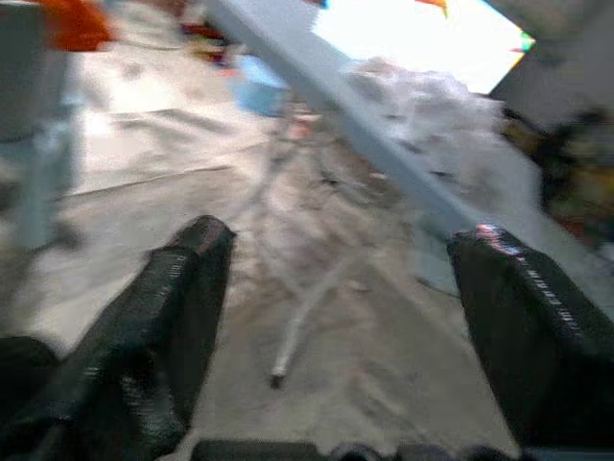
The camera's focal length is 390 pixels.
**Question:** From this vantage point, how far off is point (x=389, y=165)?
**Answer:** about 22.3in

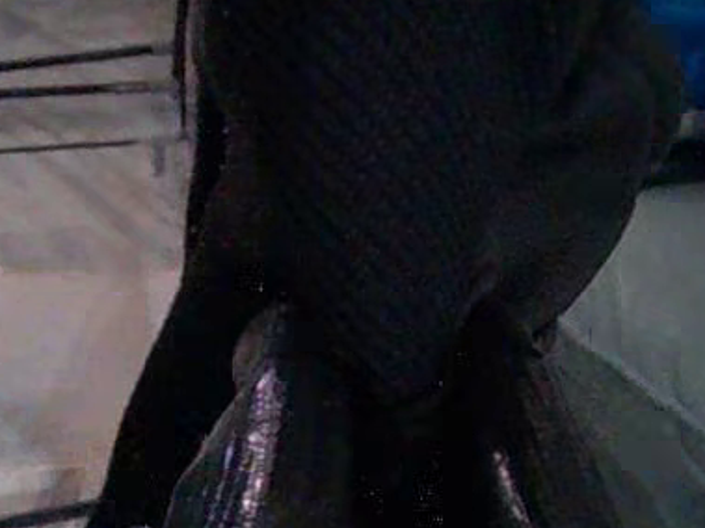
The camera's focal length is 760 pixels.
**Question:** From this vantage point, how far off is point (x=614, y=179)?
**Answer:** about 4.0in

